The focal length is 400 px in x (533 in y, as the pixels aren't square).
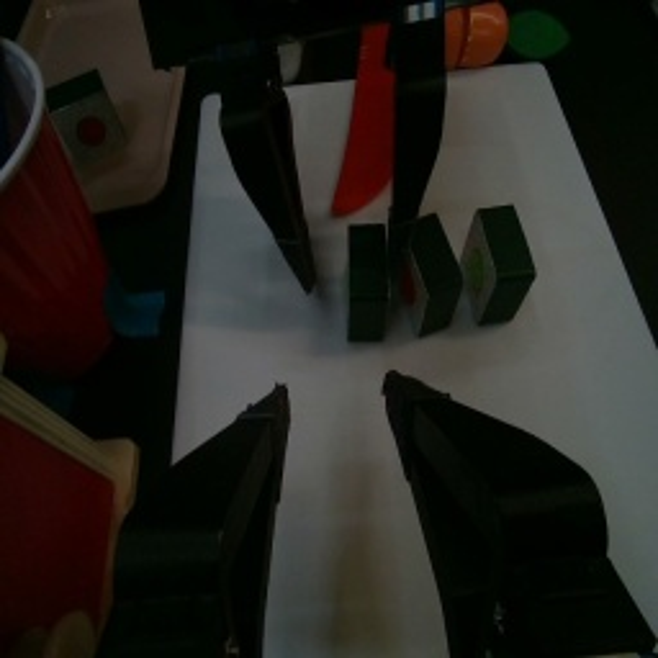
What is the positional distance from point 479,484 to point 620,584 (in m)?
0.026

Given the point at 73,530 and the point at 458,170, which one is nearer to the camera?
the point at 73,530

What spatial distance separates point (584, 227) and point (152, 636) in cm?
25.9

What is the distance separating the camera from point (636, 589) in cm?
16.7

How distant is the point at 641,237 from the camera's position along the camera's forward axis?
0.228m

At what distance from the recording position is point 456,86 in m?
0.277

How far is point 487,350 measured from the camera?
0.207 metres

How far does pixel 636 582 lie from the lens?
167 millimetres

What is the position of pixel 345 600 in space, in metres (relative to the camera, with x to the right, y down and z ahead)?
(0.007, 0.085, 0.170)

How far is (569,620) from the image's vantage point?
6.4cm

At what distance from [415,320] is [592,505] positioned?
13.9cm

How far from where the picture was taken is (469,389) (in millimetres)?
200

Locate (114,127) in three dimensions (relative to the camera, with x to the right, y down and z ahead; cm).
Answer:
(-14.2, -10.3, 25.9)

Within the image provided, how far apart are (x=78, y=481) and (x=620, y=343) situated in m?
0.262

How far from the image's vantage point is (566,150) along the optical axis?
0.253m

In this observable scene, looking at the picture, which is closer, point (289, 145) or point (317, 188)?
point (289, 145)

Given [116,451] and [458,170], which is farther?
[458,170]

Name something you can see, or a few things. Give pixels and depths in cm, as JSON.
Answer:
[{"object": "red knife", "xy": [373, 129], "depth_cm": 26.3}]
